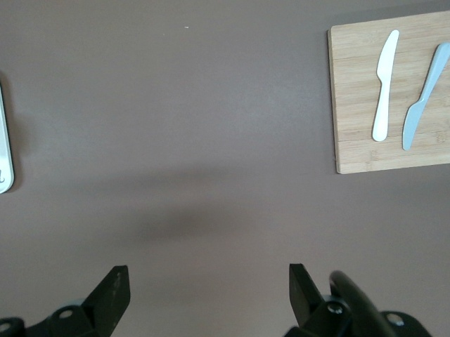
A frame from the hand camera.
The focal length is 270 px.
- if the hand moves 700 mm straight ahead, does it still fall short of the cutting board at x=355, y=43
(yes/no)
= No.
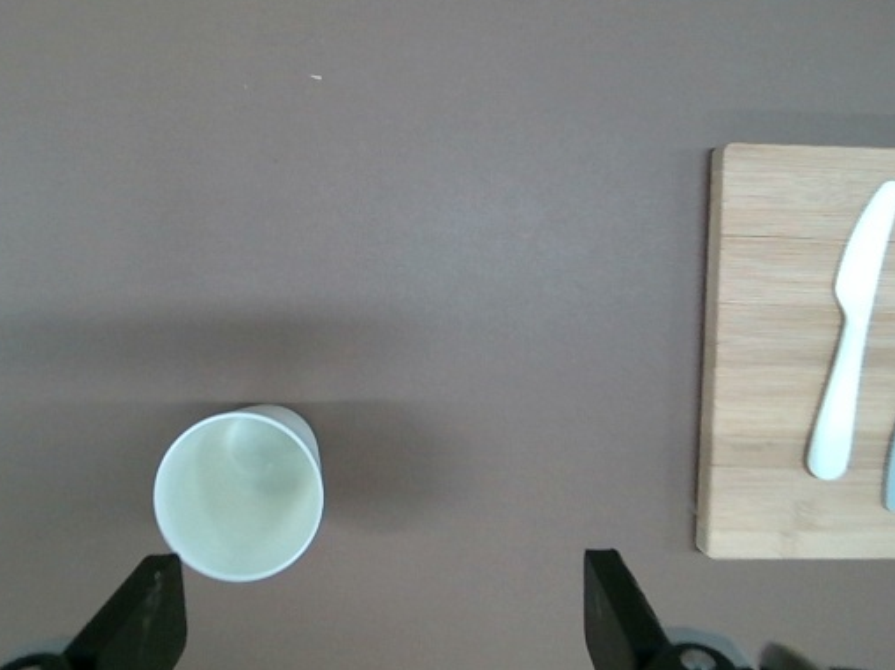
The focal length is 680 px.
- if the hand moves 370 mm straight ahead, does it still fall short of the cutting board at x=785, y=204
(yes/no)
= No.
